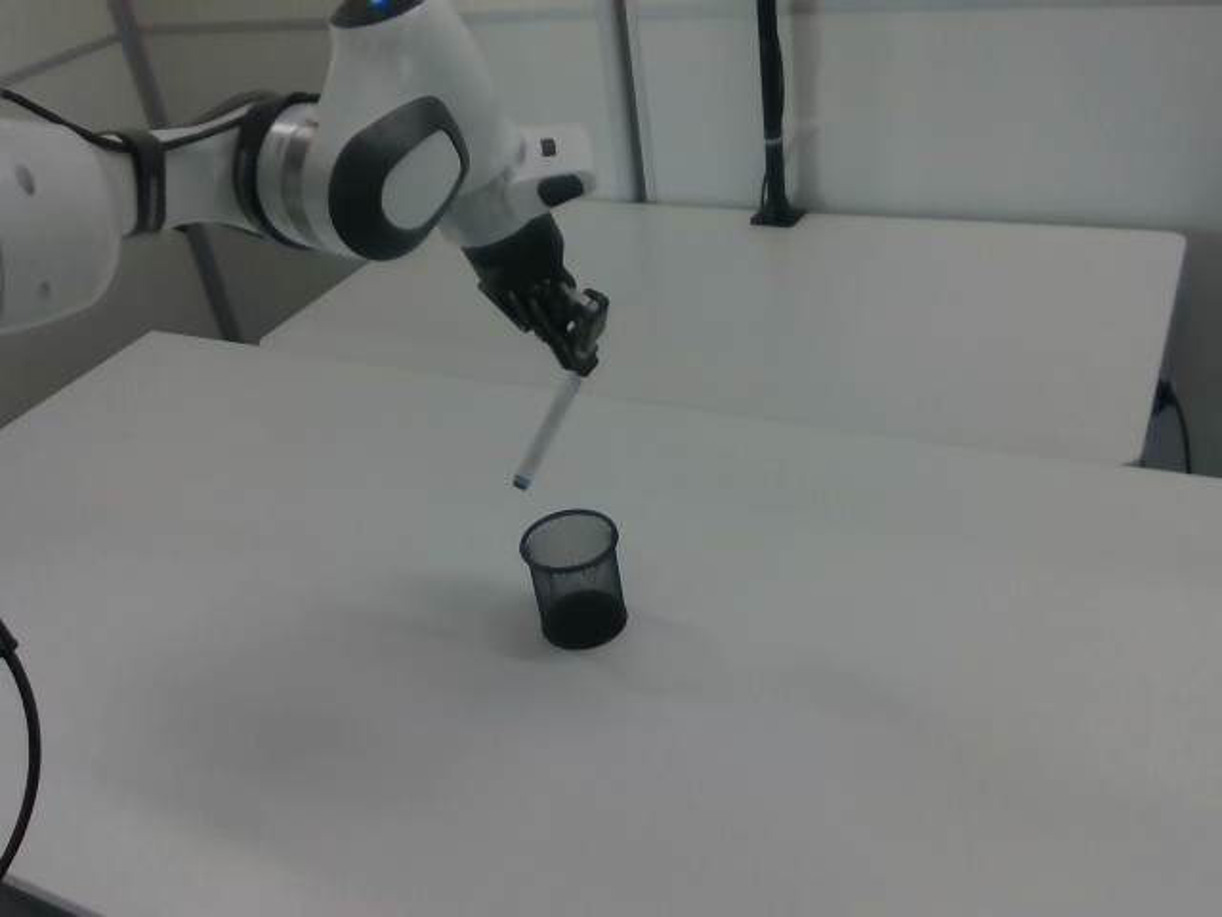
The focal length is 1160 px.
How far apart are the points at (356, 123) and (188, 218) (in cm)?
13.7
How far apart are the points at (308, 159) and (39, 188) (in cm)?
19.8
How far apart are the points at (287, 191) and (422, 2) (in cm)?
14.9
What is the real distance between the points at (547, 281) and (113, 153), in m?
0.325
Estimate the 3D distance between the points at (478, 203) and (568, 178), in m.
0.067
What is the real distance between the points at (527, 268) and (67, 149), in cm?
36.5
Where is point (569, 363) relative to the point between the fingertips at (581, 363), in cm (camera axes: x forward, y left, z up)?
0.2, 1.0, 0.0
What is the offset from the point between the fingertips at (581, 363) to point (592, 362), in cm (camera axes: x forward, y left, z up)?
-2.0, -1.0, 0.0
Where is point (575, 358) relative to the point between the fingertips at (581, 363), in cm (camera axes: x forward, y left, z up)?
-3.0, 0.4, 0.2
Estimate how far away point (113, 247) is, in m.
0.612
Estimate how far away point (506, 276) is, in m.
0.888
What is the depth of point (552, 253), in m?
0.895
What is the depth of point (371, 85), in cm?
73.6
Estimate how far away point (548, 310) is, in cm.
93.6
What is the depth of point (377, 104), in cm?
73.7
